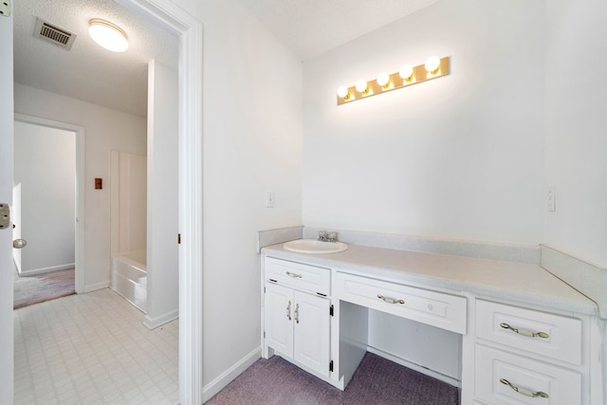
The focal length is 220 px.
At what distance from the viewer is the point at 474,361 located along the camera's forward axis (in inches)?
35.1

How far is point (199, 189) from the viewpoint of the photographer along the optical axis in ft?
4.00

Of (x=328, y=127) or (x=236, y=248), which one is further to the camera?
(x=328, y=127)

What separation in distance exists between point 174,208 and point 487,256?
2560 millimetres

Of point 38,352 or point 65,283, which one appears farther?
point 65,283

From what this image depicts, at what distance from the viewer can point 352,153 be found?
1.77 metres

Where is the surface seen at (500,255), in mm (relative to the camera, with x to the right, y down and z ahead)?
(1089, 294, 1217)

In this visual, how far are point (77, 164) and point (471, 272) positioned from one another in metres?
4.01

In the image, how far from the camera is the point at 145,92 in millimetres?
2590

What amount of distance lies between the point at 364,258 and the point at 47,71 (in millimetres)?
3371

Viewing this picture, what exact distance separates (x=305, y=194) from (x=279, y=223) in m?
0.39

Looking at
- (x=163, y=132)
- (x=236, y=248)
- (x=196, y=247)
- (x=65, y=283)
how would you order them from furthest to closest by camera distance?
(x=65, y=283), (x=163, y=132), (x=236, y=248), (x=196, y=247)

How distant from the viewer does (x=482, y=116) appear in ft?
4.22

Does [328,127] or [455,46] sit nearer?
[455,46]

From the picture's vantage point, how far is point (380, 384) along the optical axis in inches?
53.5

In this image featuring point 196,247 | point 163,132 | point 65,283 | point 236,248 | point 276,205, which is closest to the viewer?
point 196,247

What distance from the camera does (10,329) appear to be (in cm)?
70

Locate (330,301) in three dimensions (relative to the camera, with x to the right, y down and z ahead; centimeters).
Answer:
(16, 57, 127)

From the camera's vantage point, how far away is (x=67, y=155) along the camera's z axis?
3713 millimetres

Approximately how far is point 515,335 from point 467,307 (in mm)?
155

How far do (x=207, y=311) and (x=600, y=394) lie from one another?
5.27 feet

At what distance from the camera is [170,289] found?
214 centimetres

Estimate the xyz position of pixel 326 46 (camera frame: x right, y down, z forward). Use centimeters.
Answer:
(19, -130, 183)
